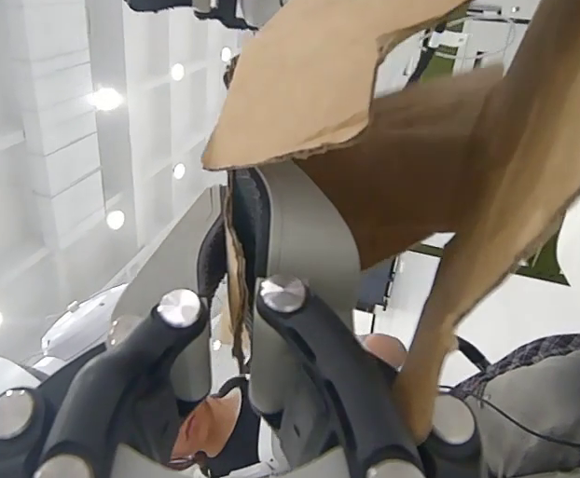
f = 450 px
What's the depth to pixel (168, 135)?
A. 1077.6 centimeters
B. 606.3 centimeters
B.
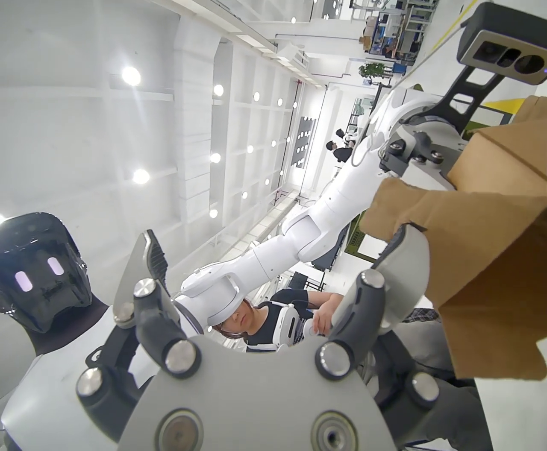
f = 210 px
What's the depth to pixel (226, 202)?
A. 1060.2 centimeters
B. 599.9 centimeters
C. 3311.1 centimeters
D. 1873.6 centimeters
B.
